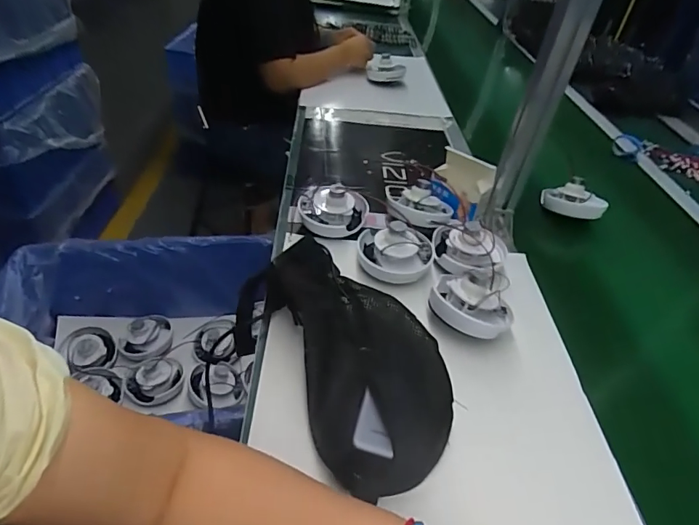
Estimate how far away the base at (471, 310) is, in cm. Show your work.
Endpoints: (429, 307), (509, 307)
Actual span ≈ 10.1 cm
Span in pixels = 509 - 429 = 80 px
Focal length ≈ 460 px
Depth = focal length * actual span / span in pixels = 460 * 10.1 / 80 = 58.1 cm
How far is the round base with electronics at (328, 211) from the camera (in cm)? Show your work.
Endpoints: (297, 210), (369, 210)
Actual span ≈ 11.2 cm
Span in pixels = 369 - 297 = 72 px
Depth = focal length * actual span / span in pixels = 460 * 11.2 / 72 = 71.6 cm
